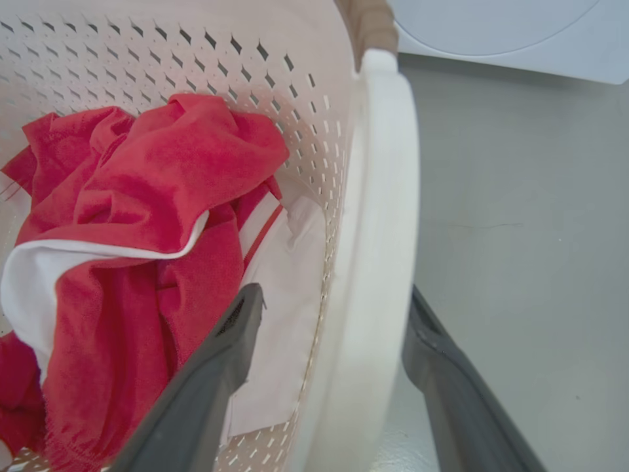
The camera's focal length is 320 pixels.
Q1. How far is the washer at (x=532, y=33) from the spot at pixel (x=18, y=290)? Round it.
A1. Somewhere around 25 centimeters.

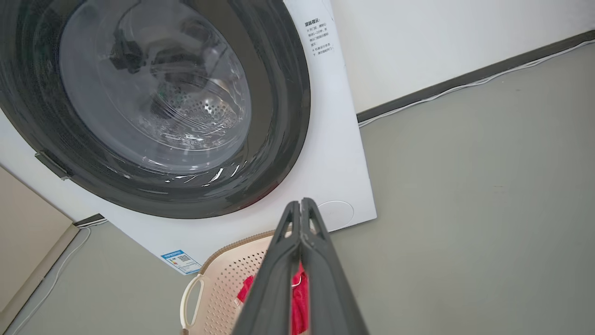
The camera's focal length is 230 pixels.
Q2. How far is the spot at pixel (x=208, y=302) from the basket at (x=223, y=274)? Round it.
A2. Somewhere around 6 centimeters.

